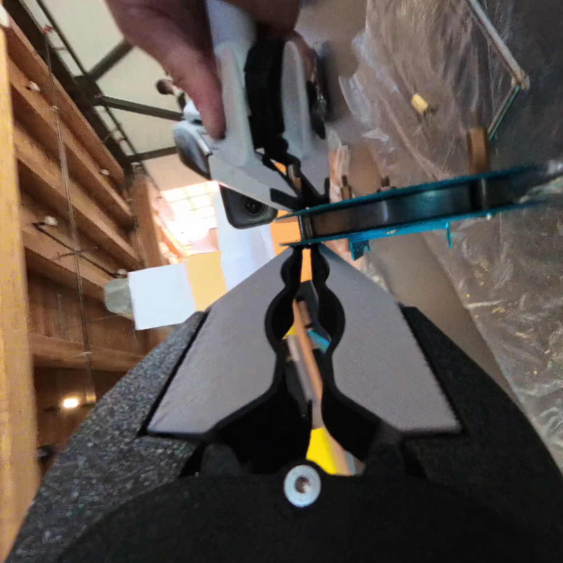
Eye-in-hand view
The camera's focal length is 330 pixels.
Estimate depth: the surface at x=325, y=525. Measure in mm.
~48 millimeters
From the camera, how far is the surface at x=321, y=74, in mm?
~344 millimeters
How far into the scene is the surface at x=441, y=193, counting from the camera, in mm?
~107 millimeters
